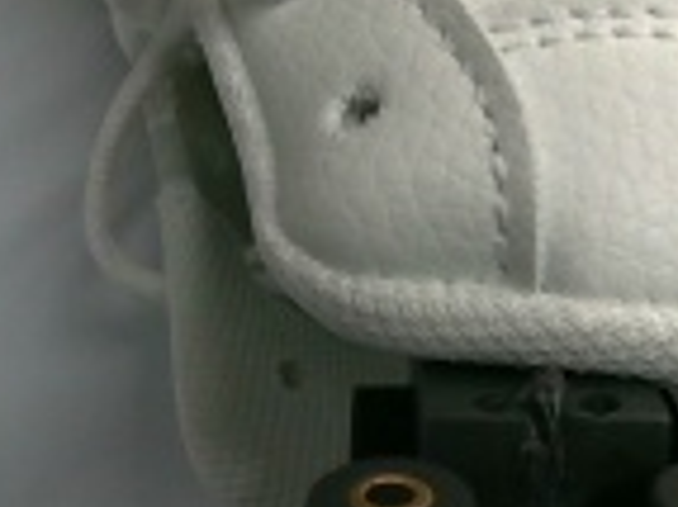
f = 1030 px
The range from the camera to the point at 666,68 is 8 centimetres.
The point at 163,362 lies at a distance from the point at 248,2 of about 7 centimetres.
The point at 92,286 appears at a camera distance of 16 centimetres.
